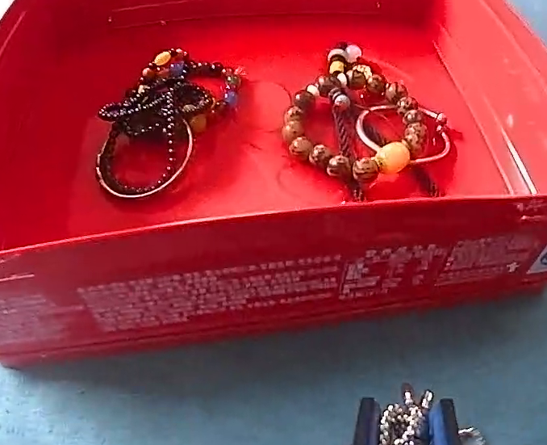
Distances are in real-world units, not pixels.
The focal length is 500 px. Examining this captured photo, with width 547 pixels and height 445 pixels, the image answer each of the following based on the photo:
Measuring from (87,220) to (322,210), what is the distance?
128 millimetres

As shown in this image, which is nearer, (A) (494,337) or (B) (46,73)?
(A) (494,337)

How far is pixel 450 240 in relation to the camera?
0.148 meters

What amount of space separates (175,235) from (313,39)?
21.3 cm

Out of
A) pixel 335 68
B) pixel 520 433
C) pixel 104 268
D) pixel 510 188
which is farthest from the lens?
pixel 335 68

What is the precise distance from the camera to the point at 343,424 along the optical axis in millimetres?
161

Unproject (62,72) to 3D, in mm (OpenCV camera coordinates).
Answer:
(-134, -94, 279)

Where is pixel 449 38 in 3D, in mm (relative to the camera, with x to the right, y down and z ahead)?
(104, -120, 287)

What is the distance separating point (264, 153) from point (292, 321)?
9.3cm

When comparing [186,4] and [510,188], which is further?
[186,4]

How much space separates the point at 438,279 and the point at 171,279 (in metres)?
0.092

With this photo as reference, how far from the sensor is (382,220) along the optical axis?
5.34 inches

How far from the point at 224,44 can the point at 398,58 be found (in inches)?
4.20

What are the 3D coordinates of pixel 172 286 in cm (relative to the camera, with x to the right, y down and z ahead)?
(-3.0, 1.8, 14.3)

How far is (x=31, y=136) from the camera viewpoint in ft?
0.792

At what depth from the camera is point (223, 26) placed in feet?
1.005

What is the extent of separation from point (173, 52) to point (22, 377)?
15.8cm

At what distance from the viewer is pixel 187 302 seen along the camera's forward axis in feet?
0.500

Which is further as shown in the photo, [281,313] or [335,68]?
[335,68]

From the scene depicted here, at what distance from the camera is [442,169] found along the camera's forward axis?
23.4cm

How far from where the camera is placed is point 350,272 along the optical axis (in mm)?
154

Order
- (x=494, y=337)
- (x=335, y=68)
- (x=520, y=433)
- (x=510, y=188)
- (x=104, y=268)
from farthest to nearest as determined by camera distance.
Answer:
1. (x=335, y=68)
2. (x=510, y=188)
3. (x=494, y=337)
4. (x=520, y=433)
5. (x=104, y=268)

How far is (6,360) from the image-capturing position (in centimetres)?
16.2
